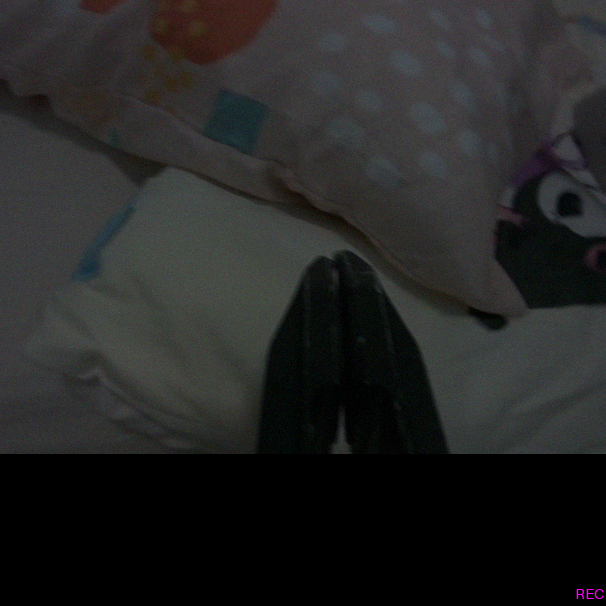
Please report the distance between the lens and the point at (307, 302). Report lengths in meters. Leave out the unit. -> 0.082
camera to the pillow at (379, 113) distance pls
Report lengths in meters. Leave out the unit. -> 0.174
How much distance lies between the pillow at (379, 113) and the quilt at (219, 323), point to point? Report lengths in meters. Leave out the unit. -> 0.115
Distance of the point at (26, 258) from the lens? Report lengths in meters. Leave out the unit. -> 0.258
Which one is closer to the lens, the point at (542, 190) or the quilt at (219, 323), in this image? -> quilt at (219, 323)
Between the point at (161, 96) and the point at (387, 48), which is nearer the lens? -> point at (387, 48)
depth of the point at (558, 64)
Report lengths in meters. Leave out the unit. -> 0.312
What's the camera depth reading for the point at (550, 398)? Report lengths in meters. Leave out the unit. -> 0.185
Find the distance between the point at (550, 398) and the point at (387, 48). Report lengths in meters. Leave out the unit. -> 0.183
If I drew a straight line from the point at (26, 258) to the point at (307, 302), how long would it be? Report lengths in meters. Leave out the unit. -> 0.257
